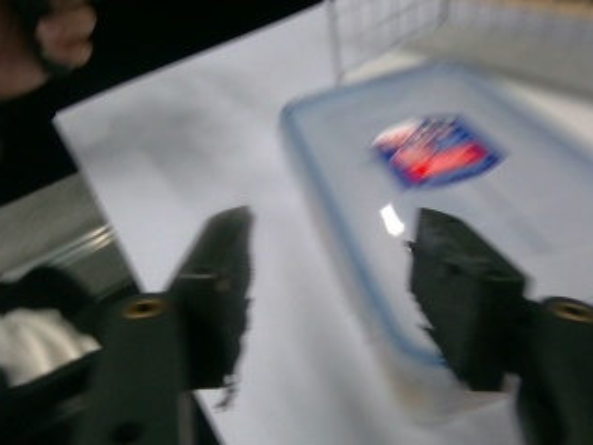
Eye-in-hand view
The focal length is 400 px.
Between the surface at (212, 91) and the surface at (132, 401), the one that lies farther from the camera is the surface at (212, 91).
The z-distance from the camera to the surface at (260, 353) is twenty-one centimetres.
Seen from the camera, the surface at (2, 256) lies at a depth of one hundred eleven centimetres.
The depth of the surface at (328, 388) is nineteen centimetres.
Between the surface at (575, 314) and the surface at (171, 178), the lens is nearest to the surface at (575, 314).
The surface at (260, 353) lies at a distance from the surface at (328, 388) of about four centimetres.
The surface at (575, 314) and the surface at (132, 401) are seven centimetres apart.
